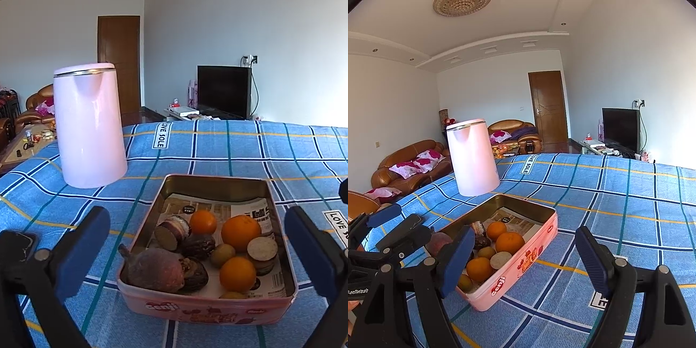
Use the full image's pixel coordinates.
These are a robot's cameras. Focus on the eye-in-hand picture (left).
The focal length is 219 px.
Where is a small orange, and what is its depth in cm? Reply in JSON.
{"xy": [203, 221], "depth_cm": 25.1}
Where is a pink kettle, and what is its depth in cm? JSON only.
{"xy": [89, 125], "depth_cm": 33.5}
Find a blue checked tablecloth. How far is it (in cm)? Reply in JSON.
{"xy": [274, 152], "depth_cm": 48.5}
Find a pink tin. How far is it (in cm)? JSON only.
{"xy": [203, 310], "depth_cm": 13.8}
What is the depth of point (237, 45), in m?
1.906
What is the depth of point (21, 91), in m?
2.982
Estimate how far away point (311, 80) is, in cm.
134.7
